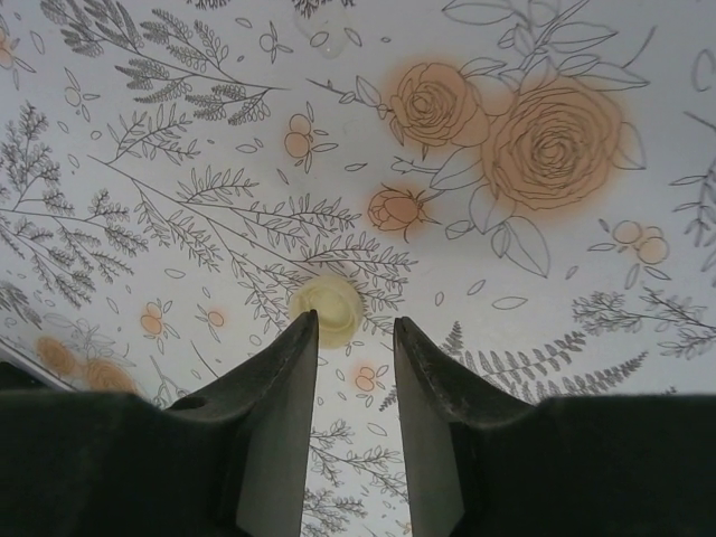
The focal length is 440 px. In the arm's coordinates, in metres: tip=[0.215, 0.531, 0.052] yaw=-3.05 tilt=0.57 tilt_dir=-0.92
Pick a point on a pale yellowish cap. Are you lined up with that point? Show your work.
Pale yellowish cap: pixel (327, 310)
Spot straight below the gripper: (384, 282)
Offset right in the picture: about -0.023 m
Offset up in the picture: about -0.014 m
Picture right, in the arm's axes = (cos(yaw), sin(yaw)) = (cos(-3.05), sin(-3.05)) = (-0.996, -0.091)
Picture up, in the arm's axes = (-sin(yaw), cos(yaw)) = (0.091, -0.996)
Move = offset right * picture right + offset up * picture up = -0.023 * (-0.996, -0.091) + (-0.014) * (0.091, -0.996) = (0.022, 0.016) m
Target = tip + move = (0.215, 0.531) + (0.022, 0.016) = (0.237, 0.547) m
Distance to move = sqrt(0.022^2 + 0.016^2) = 0.027 m
Lined up (within 0.02 m)? 0.027 >= 0.02, so no
